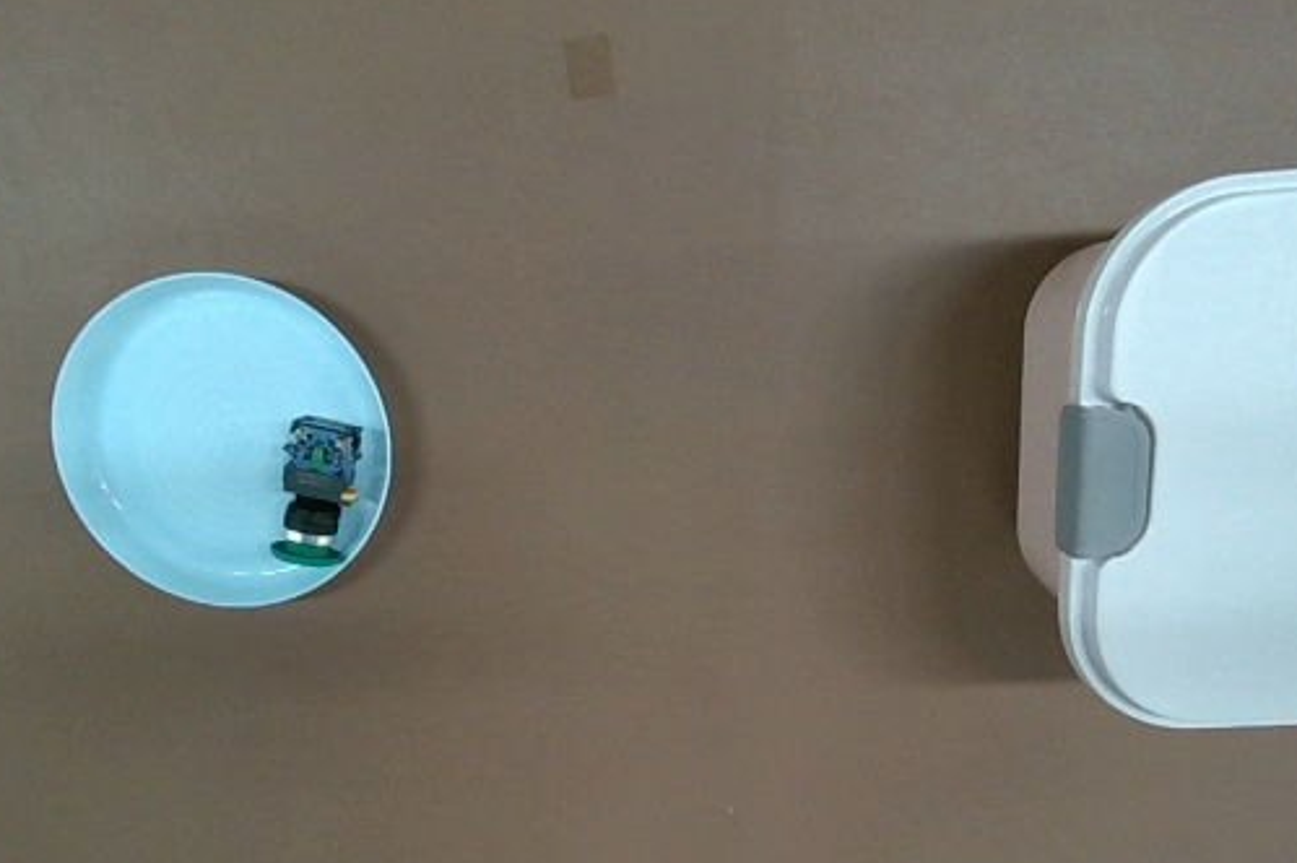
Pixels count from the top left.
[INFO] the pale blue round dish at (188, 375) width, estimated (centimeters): 18.3
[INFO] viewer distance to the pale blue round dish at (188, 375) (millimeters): 553
